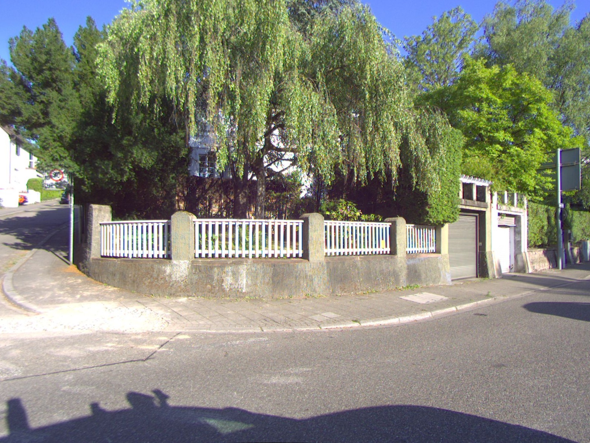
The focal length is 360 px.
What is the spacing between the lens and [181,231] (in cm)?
756

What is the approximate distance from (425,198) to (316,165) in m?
5.13

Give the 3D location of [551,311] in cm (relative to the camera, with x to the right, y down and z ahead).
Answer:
(507, 170, 749)

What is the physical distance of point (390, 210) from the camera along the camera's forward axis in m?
12.0

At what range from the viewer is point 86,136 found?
9.65 metres

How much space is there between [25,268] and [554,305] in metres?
12.4

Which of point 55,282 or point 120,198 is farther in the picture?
point 120,198

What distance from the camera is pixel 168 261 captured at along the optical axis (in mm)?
7563

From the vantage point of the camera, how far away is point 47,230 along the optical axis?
16872 millimetres

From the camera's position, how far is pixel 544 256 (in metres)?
18.6

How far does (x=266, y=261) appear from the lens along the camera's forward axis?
779 centimetres

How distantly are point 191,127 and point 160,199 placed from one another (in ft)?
26.4

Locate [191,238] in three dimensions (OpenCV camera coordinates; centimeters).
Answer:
(-227, 36, 783)

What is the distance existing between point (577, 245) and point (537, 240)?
6.78 metres

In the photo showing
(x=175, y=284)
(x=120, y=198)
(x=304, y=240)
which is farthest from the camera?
(x=120, y=198)

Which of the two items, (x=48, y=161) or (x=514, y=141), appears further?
(x=514, y=141)

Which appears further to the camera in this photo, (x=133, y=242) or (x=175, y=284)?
(x=133, y=242)

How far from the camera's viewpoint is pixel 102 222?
8.68m

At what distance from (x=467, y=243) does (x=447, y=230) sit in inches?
58.6

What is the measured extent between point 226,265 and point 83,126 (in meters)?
5.76

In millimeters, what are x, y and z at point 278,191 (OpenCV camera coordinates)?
(-867, -1461, 18626)

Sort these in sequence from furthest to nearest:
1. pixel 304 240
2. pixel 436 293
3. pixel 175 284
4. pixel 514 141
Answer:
pixel 514 141 → pixel 436 293 → pixel 304 240 → pixel 175 284

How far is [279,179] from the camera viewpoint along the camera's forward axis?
828 inches
